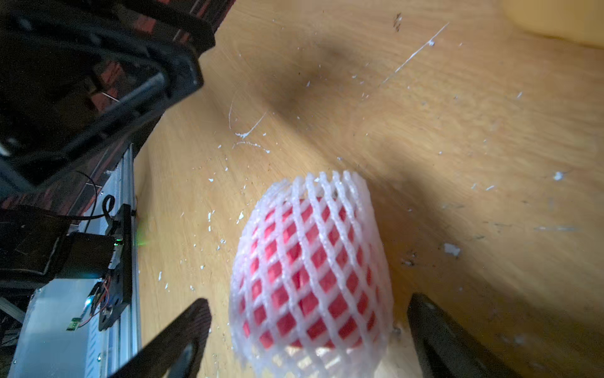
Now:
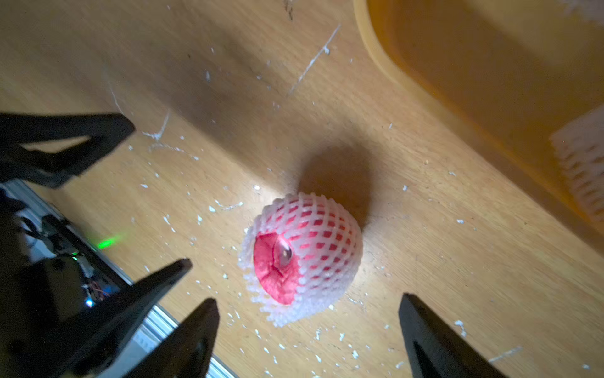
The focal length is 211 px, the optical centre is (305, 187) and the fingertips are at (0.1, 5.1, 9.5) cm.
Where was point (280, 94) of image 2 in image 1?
[371, 86]
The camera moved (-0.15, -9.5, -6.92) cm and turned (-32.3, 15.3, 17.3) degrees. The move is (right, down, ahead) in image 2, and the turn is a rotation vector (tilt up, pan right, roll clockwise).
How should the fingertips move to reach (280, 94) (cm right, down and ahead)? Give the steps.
Same point in image 1: (371, 86)
Lens distortion: small
Corrected for the turn = (371, 86) rotated by (32.3, -15.3, -17.3) degrees = (256, -158)
Parallax in y = -158 - 94 = -252 px
Pixels from centre = -158 - 187 = -345 px
Depth = (focal length × move down - pixels from centre × move ahead) / parallax = (211 × (-9.5) - (-345) × (-6.92)) / (-252) = (-2004.5 - 2387.4) / (-252) = -4391.9 / (-252) = 17.4 cm
Right of the camera ≈ -2.1 cm
Down from the camera ≈ -7.1 cm
From the fingertips = (right, down, depth) - fingertips = (-2.1, -7.1, 17.4) - (0.1, 5.1, 9.5) = (-2.2, -12.2, 7.9) cm
Would the fingertips close on that exact spot? no
